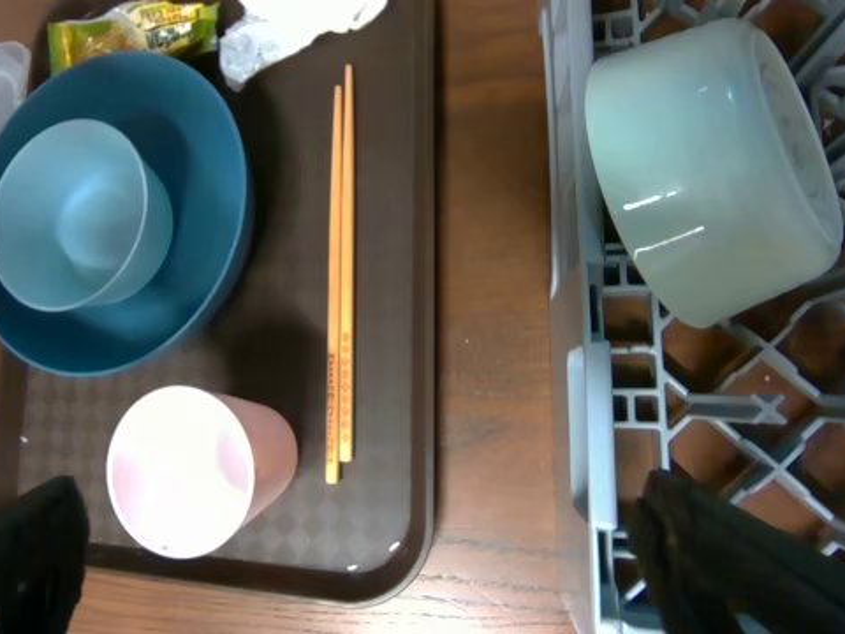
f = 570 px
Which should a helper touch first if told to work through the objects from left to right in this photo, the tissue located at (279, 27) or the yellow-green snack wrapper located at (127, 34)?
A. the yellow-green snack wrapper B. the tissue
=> A
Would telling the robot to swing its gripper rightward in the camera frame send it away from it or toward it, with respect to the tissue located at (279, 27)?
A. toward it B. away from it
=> B
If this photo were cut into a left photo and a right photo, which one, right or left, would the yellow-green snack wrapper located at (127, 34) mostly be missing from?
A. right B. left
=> A
